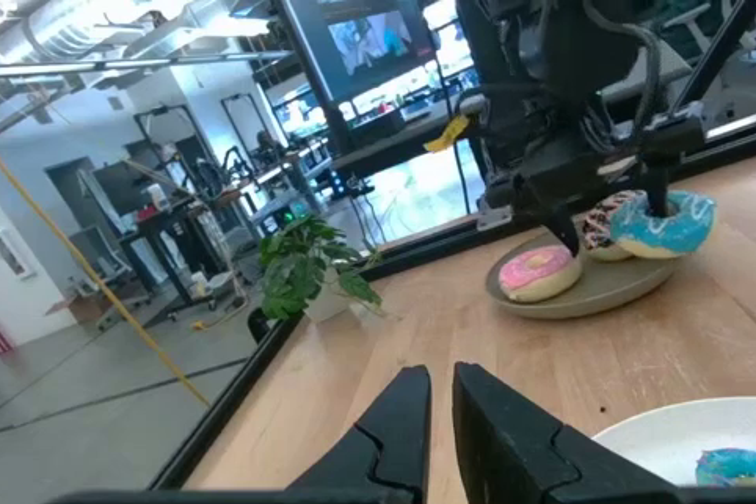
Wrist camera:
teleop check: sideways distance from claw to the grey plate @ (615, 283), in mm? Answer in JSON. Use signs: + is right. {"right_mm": 193}
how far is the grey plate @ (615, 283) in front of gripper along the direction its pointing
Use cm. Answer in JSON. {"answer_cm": 33.4}
